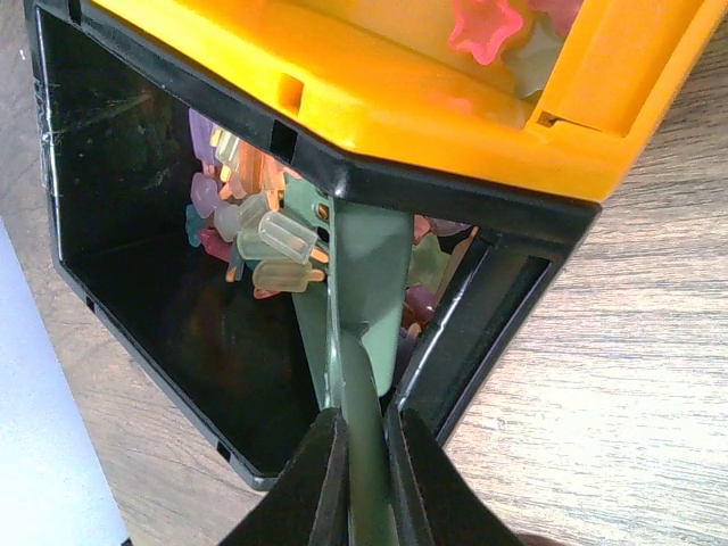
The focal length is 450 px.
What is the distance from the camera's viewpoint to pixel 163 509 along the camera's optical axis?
1.481 feet

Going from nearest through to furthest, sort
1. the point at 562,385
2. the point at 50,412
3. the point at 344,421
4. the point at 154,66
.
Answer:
the point at 344,421
the point at 154,66
the point at 562,385
the point at 50,412

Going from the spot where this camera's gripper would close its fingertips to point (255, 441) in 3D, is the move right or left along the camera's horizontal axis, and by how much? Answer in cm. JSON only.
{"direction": "left", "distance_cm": 3.7}

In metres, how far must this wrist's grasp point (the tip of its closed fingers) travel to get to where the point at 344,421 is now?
0.013

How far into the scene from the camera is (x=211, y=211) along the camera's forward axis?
0.208 m

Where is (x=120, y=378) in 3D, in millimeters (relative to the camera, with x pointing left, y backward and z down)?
(227, -413, 99)

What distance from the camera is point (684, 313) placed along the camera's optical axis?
12.7 cm

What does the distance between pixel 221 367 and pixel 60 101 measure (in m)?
0.112

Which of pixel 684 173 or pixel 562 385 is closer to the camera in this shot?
pixel 684 173

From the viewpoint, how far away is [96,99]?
16.5 cm

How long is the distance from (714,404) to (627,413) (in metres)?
0.024

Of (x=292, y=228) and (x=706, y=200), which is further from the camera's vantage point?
(x=292, y=228)

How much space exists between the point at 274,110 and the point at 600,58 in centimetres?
5.7

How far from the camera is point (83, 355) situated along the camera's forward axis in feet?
1.499

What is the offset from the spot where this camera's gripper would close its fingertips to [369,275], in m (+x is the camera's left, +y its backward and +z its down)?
(0.000, -0.018, -0.034)

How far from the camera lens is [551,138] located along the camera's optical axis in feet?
0.251

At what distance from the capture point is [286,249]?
17.2 cm

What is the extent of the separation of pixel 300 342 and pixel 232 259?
0.055 meters

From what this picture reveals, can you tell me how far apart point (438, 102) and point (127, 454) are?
0.517 meters

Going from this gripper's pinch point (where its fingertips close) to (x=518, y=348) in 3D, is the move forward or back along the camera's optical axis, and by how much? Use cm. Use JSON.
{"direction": "forward", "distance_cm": 6.7}

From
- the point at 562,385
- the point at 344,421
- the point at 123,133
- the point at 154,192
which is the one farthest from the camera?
the point at 154,192

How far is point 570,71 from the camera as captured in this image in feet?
0.240

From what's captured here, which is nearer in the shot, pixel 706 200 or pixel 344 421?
pixel 344 421

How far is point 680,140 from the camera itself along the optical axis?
116mm

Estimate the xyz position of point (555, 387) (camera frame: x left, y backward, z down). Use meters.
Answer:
(-0.069, -0.158, 0.041)

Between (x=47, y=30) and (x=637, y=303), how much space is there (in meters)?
0.204

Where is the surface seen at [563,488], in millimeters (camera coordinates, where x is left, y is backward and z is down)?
(-77, -168, 82)
